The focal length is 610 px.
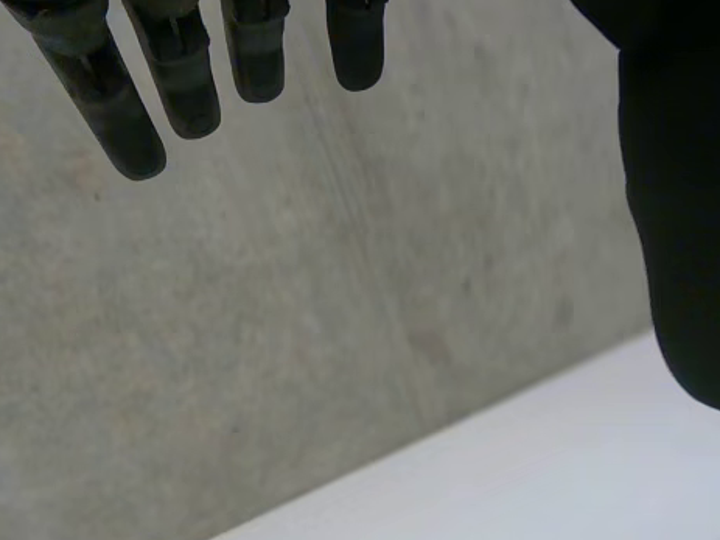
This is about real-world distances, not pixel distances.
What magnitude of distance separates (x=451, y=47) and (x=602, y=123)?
0.217 meters

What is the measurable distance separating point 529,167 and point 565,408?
28.8cm

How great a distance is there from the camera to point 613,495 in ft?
1.587

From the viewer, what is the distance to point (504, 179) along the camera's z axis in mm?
727

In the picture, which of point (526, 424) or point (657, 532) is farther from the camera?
point (526, 424)

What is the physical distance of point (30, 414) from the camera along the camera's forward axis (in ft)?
1.952

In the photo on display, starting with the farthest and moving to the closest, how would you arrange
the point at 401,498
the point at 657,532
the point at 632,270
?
the point at 632,270
the point at 401,498
the point at 657,532

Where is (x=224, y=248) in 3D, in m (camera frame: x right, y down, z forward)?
(-0.140, -0.022, 0.640)

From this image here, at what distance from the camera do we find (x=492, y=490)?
1.791 ft

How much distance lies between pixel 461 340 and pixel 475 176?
0.192m

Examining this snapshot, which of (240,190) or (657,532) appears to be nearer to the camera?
(657,532)

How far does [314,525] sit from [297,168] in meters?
0.367

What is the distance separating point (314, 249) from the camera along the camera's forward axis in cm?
66.7

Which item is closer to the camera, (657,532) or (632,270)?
(657,532)

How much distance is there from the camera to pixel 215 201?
63.6 centimetres

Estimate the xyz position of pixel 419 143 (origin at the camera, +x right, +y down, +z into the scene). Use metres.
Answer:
(0.067, -0.141, 0.697)

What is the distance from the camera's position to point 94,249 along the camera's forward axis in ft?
1.991

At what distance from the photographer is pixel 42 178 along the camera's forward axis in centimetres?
59.3

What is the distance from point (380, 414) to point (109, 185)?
0.374m

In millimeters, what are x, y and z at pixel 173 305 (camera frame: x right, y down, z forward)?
(-191, 37, 628)

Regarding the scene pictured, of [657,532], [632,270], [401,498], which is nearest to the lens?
[657,532]

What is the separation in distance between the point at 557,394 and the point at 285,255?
1.130ft

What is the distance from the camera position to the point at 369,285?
0.685m
